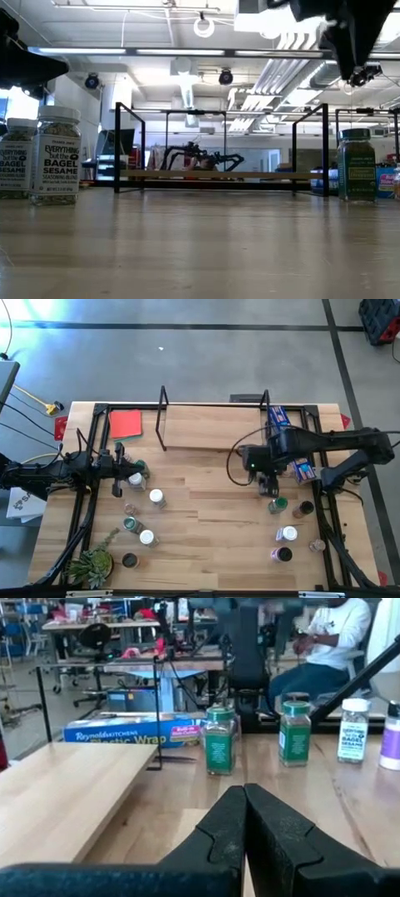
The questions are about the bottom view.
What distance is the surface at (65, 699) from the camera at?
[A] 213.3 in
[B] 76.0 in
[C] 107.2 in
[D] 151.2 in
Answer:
[D]
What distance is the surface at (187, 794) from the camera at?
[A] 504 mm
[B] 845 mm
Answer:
[A]
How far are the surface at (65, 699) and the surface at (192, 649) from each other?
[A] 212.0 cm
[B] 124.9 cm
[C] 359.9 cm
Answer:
[A]
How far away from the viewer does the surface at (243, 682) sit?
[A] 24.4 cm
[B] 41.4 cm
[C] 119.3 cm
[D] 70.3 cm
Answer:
[D]
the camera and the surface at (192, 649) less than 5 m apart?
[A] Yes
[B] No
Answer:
[A]
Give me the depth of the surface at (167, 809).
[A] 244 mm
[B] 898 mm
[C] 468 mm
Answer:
[C]
